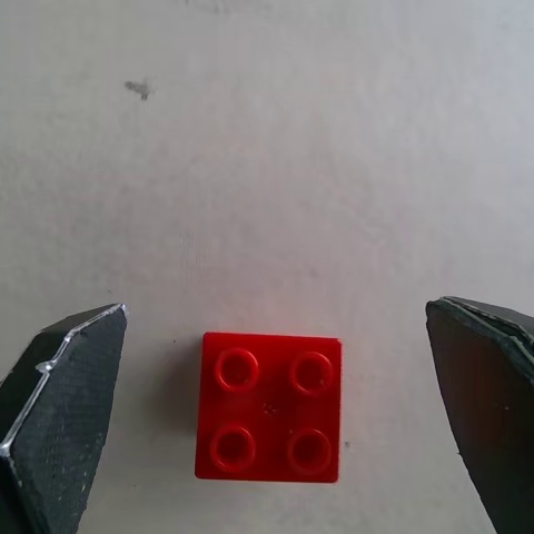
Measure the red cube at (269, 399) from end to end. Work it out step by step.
True size ≈ 3.2 cm
Edge pixels: (266, 480), (273, 334)
Size in the image = √((273 - 266)² + (480 - 334)²) = 146 px
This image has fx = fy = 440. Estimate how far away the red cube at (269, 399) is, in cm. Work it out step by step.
Depth = focal length · true size / size in the image = 440 · 3.2 / 146 = 9.6 cm
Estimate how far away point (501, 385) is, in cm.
7.1
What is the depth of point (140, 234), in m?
0.13
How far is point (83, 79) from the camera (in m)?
0.14
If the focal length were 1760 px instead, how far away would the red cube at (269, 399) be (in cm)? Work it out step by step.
Depth = focal length · true size / size in the image = 1760 · 3.2 / 146 = 38.6 cm
